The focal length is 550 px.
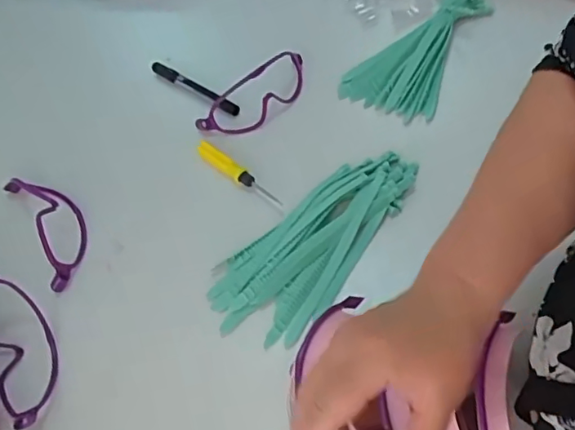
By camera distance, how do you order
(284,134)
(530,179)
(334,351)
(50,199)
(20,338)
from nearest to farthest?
(334,351), (530,179), (20,338), (50,199), (284,134)

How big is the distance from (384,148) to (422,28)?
0.15m

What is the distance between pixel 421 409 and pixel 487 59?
57.9cm

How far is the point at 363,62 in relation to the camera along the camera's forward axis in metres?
0.71

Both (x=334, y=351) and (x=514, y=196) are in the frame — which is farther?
(x=514, y=196)

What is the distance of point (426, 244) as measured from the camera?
2.555 feet

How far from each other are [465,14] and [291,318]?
1.515 feet

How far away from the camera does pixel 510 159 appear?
1.218 ft

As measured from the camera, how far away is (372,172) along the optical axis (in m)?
0.60

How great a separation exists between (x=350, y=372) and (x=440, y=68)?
1.617 ft

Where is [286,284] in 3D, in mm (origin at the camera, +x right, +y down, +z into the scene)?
(0, 71, 556)

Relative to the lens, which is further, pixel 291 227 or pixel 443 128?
pixel 443 128

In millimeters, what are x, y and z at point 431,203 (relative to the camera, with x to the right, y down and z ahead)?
(206, -16, 773)

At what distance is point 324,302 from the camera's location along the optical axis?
550 mm

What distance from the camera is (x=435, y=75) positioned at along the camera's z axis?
0.67m

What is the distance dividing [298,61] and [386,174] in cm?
21.3

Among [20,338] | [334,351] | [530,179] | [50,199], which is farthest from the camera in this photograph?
[50,199]

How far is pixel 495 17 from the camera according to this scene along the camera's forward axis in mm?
729

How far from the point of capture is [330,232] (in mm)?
573

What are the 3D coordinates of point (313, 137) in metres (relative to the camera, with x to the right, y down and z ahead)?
(0.036, -0.098, 0.724)

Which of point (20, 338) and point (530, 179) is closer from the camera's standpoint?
point (530, 179)

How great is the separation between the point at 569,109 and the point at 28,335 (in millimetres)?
527

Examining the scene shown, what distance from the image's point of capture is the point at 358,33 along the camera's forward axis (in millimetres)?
737
